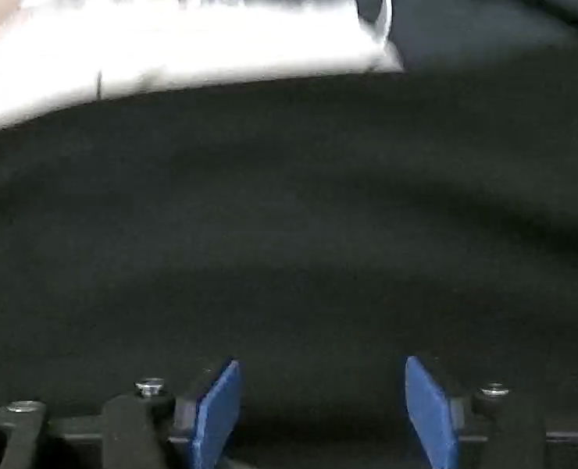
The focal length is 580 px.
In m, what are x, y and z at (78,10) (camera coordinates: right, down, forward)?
(-0.251, -0.262, 0.615)

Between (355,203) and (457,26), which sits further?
(457,26)

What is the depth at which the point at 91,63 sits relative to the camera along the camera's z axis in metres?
0.518

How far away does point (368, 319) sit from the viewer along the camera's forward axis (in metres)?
0.245

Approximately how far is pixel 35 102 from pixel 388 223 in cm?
38.4

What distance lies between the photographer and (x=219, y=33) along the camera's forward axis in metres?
0.498

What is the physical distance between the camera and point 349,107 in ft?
1.120

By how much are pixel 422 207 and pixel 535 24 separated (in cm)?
18.3

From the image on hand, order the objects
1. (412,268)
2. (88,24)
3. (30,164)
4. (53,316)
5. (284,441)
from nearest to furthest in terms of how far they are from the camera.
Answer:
(284,441)
(412,268)
(53,316)
(30,164)
(88,24)

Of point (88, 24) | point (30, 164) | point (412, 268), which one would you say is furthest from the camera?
point (88, 24)

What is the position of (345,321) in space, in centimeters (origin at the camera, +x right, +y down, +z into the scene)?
(2.4, 3.7, 24.7)

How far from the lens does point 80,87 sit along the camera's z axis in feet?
1.620

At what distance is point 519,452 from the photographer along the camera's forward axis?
73mm

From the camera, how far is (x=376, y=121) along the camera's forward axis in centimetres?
32.9

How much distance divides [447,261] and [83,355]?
187 millimetres

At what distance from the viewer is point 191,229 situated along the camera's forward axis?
0.319 metres

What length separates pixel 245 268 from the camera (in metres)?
0.284

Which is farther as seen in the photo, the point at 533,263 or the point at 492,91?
the point at 492,91

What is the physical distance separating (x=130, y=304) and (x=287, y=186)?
10.9 centimetres

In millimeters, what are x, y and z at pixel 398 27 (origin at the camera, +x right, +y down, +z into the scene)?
(83, -159, 418)

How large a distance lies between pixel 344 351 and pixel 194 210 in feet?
0.456

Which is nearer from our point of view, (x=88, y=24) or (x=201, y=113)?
(x=201, y=113)

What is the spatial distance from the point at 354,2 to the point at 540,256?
0.324 meters
